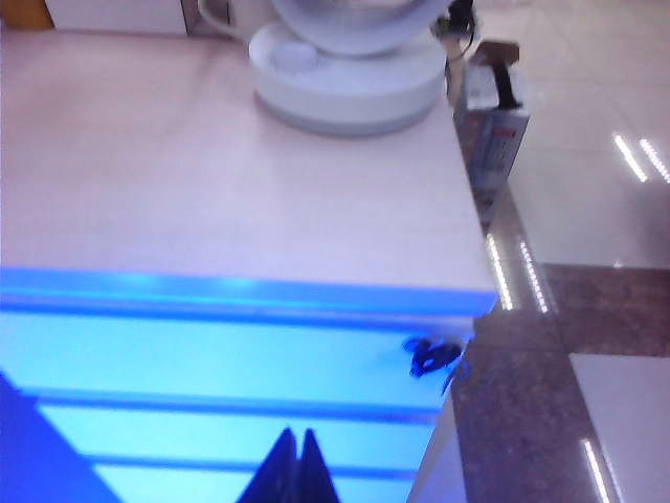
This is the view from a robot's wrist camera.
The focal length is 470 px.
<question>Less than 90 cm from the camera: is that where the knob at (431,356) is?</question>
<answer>Yes.</answer>
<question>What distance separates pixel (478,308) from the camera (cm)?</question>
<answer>35.1 cm.</answer>
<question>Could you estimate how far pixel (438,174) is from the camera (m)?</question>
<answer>0.430 m.</answer>
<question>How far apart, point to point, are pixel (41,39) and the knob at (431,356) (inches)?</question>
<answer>24.1 in.</answer>
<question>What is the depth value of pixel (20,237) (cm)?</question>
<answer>35.3 cm.</answer>
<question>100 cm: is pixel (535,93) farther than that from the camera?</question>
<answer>Yes.</answer>
